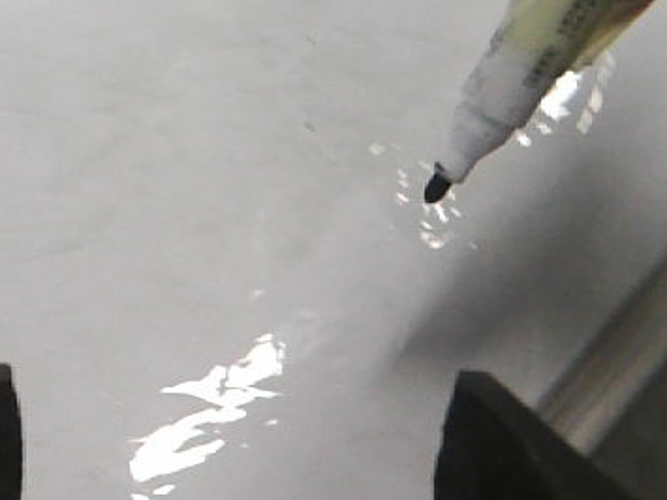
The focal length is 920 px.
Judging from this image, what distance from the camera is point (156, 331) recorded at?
0.748 ft

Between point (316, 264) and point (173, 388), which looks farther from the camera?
point (316, 264)

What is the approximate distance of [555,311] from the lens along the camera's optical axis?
0.277 metres

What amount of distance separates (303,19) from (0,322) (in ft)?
0.394

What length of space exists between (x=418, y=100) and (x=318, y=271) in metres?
0.063

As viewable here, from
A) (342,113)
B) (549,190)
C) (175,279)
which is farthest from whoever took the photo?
(549,190)

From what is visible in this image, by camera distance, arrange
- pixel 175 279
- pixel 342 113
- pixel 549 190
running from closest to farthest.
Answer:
1. pixel 175 279
2. pixel 342 113
3. pixel 549 190

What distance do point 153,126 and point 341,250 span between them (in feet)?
0.200

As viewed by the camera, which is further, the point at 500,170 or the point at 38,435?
the point at 500,170

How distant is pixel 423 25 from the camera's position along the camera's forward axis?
28.0 centimetres

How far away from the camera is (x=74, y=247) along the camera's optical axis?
0.224 meters

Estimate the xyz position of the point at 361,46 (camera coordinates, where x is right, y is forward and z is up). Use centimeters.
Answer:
(0.8, 27.0, 6.0)

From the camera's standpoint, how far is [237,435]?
23.1 centimetres

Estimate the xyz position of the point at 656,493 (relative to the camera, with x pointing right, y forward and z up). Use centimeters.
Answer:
(14.8, 46.5, -11.1)

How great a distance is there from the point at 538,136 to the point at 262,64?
90mm

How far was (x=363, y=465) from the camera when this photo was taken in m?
0.243

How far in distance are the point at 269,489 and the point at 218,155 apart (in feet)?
0.280

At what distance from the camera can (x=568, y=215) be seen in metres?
0.287

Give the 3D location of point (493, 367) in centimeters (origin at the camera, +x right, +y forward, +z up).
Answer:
(4.3, 26.5, -3.2)

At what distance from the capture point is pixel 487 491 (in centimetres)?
9.9

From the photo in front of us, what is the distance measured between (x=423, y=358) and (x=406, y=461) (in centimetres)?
2.7

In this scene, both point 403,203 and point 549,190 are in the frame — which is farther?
point 549,190

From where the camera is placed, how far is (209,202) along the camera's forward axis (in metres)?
0.241
